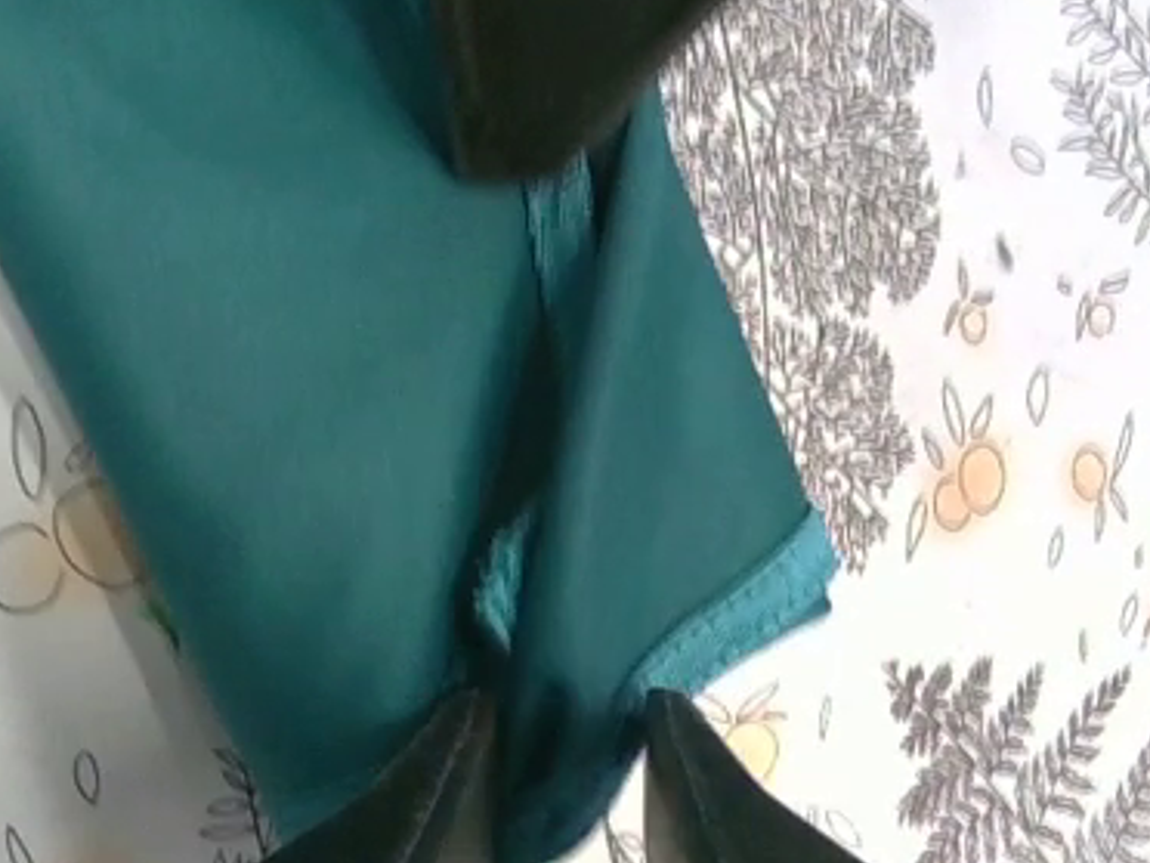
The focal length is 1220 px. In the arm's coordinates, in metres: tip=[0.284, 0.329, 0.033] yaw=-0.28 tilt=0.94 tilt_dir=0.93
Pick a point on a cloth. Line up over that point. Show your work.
Cloth: at (369, 382)
Going straight down, the gripper lands at: (568, 720)
Offset right in the picture ≈ -0.024 m
Offset up in the picture ≈ 0.041 m
Picture right, in the arm's axes = (cos(yaw), sin(yaw)) = (cos(-0.28), sin(-0.28)) = (0.961, -0.276)
Picture up, in the arm's axes = (-sin(yaw), cos(yaw)) = (0.276, 0.961)
Move = offset right * picture right + offset up * picture up = -0.024 * (0.961, -0.276) + 0.041 * (0.276, 0.961) = (-0.012, 0.046) m
New position = tip + move = (0.284, 0.329) + (-0.012, 0.046) = (0.272, 0.375) m
Distance to move = sqrt((-0.012)^2 + 0.046^2) = 0.048 m
Lined up before moving (within 0.02 m)? 0.048 >= 0.02, so no
